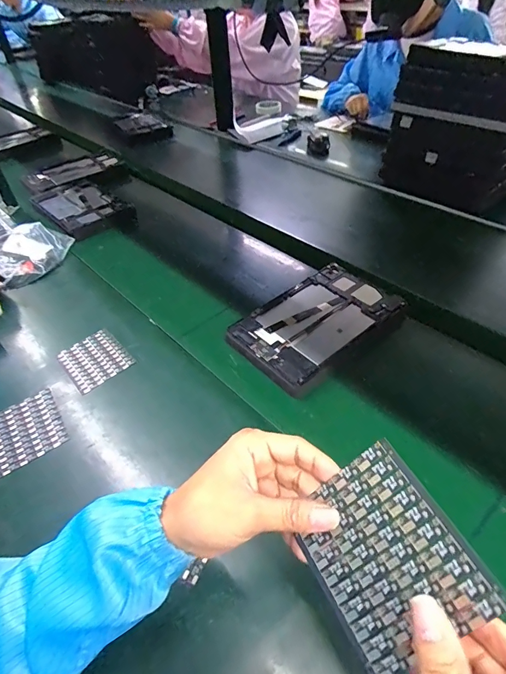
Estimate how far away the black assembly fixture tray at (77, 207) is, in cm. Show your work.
Opposite edges: (31, 198), (136, 220)
Physical size ≈ 25.7 cm
Size in the image = √((136 − 31)² + (220 − 198)²) = 107 px
Focal length ≈ 390 px
Depth = focal length × physical size / size in the image = 390 × 25.7 / 107 = 93.7 cm
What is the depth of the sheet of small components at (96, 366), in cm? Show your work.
Opposite edges: (68, 376), (120, 343)
Physical size ≈ 9.2 cm
Size in the image = √((120 − 68)² + (376 − 343)²) = 62 px
Depth = focal length × physical size / size in the image = 390 × 9.2 / 62 = 57.9 cm
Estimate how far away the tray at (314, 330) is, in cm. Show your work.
Opposite edges: (226, 340), (404, 303)
Physical size ≈ 27.6 cm
Size in the image = √((404 − 226)² + (340 − 303)²) = 182 px
Depth = focal length × physical size / size in the image = 390 × 27.6 / 182 = 59.1 cm
